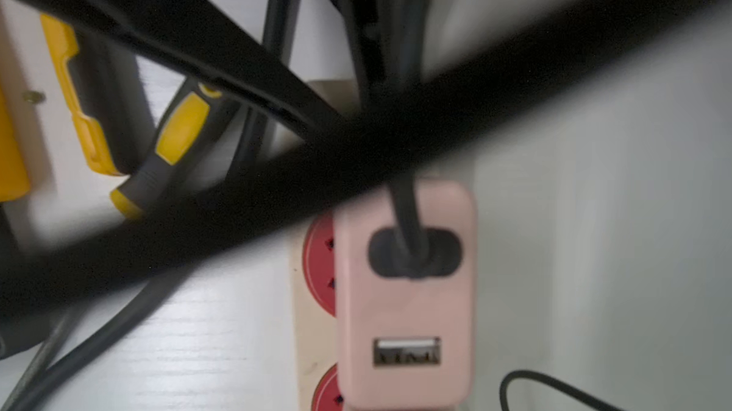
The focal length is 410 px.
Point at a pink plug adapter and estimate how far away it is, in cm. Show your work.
Location: (402, 322)
Edge pixels: (336, 295), (474, 293)
Span in the image = sqrt((474 - 336)^2 + (295 - 293)^2) = 138 px
Physical span ≈ 2.7 cm
Depth = focal length * physical span / span in the image = 410 * 2.7 / 138 = 8.0 cm
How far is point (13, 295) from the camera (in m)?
0.14
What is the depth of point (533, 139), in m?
0.15
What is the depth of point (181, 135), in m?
0.13
